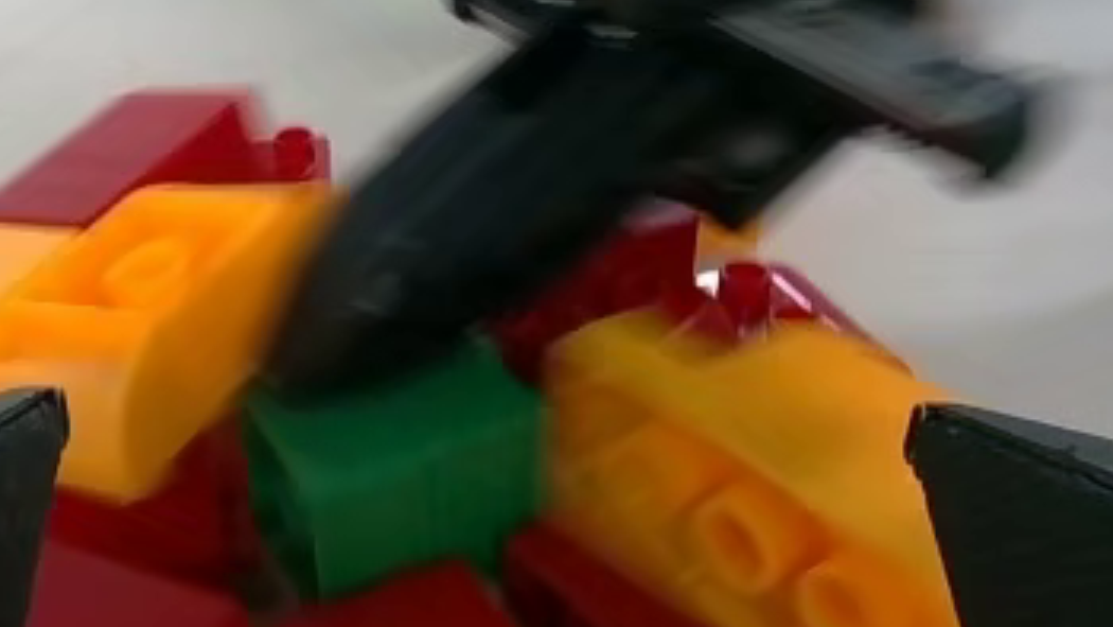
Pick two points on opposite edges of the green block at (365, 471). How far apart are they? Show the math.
Actual size ≈ 4.2 cm
Opposite edges: (248, 488), (544, 446)
Size in the image = sqrt((544 - 248)^2 + (488 - 446)^2) = 299 px
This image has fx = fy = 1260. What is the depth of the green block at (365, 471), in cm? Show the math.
Depth = focal length * actual size / size in the image = 1260 * 4.2 / 299 = 17.7 cm
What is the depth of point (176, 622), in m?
0.16
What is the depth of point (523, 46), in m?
0.18
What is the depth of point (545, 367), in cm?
18.0
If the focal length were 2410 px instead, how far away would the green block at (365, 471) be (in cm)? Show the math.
Depth = focal length * actual size / size in the image = 2410 * 4.2 / 299 = 33.9 cm
